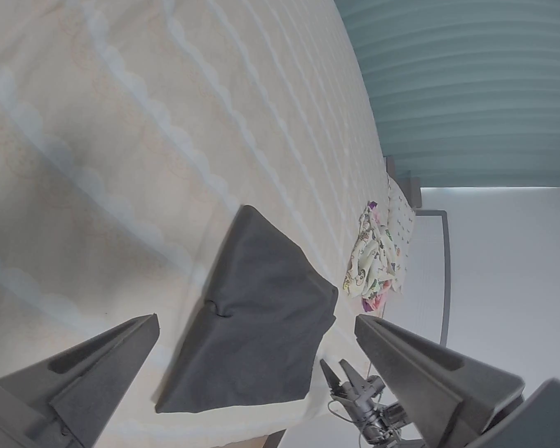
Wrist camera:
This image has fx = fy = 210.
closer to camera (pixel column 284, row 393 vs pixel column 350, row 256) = pixel column 284, row 393
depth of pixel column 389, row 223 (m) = 1.273
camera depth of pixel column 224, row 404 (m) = 0.183
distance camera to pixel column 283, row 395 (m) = 0.285
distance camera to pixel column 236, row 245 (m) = 0.199
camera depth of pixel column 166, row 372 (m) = 0.142
